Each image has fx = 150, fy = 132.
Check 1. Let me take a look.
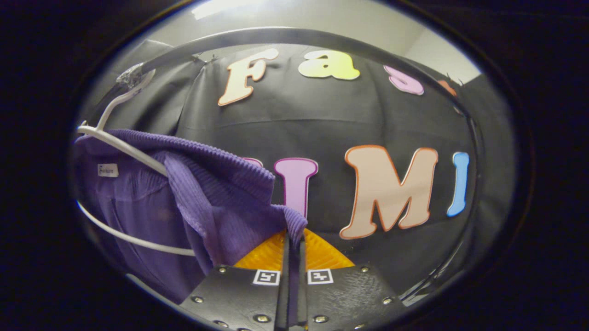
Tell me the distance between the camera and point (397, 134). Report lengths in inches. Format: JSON {"estimate_in": 14.3}
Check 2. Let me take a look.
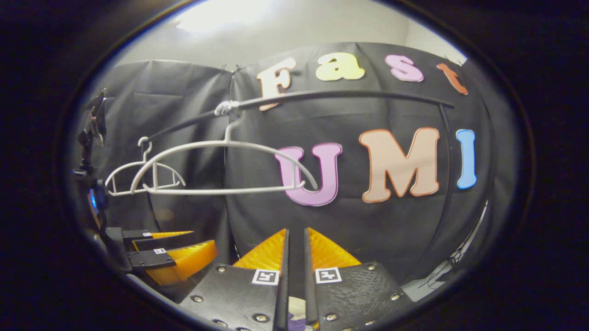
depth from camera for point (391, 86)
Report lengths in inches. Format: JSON {"estimate_in": 17.6}
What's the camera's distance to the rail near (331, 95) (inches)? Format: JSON {"estimate_in": 8.7}
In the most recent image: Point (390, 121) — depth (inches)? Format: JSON {"estimate_in": 17.9}
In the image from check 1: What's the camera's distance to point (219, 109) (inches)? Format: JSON {"estimate_in": 19.3}
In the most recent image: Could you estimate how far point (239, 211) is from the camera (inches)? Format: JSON {"estimate_in": 29.0}
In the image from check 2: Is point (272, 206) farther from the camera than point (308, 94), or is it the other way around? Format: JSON {"estimate": "point (272, 206)"}
